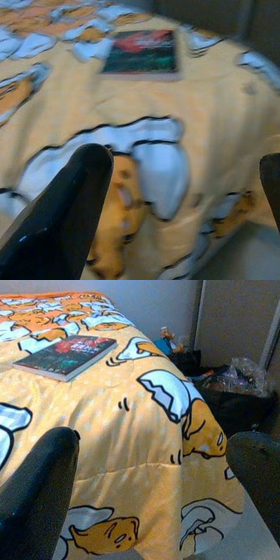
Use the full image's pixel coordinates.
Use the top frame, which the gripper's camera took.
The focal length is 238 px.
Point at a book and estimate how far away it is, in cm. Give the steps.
Pixel: (142, 52)
Edges: (109, 55), (175, 55)
Span in the image = 175 - 109 = 66 px
Real span ≈ 13.2 cm
Distance = focal length * real span / span in the image = 238 * 13.2 / 66 = 47.6 cm
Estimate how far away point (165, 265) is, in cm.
36.2
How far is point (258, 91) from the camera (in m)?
0.444
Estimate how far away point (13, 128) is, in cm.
31.4
